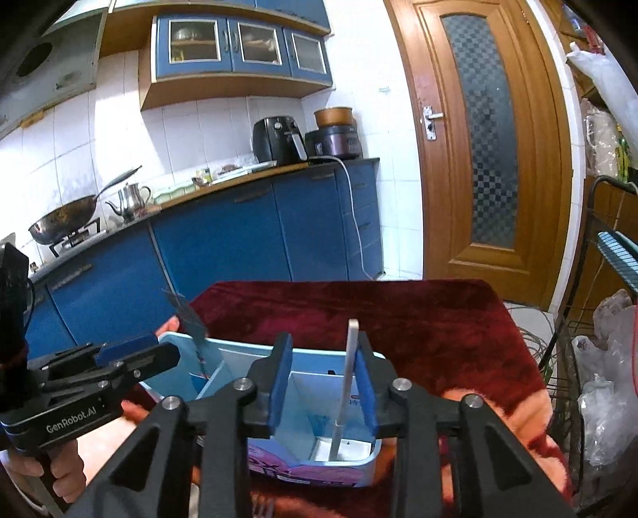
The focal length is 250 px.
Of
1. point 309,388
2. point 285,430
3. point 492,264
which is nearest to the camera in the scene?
point 285,430

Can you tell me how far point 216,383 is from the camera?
6.64 inches

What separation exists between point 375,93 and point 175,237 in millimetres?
1296

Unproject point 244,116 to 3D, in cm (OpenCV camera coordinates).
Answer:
(-43.9, -93.5, 115.5)

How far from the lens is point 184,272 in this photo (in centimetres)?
67.7

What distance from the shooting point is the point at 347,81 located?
3.778ft

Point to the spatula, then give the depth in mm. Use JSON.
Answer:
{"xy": [189, 314], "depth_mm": 159}

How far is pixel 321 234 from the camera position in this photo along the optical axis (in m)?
1.116

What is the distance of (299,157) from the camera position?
3.447 feet

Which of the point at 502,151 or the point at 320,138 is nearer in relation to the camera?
the point at 502,151

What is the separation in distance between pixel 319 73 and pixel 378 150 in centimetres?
62.3

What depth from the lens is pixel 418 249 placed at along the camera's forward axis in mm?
1432

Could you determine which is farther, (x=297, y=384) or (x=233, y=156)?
(x=233, y=156)

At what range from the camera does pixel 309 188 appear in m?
0.999

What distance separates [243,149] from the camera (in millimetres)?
1215

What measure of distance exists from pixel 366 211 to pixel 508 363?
125.5cm

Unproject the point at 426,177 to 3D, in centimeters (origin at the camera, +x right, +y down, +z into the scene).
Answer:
(55.1, -51.4, 110.7)

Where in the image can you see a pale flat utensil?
[349,358]

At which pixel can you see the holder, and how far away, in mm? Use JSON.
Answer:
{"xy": [358, 464], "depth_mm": 109}

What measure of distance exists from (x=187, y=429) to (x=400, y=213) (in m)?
1.505
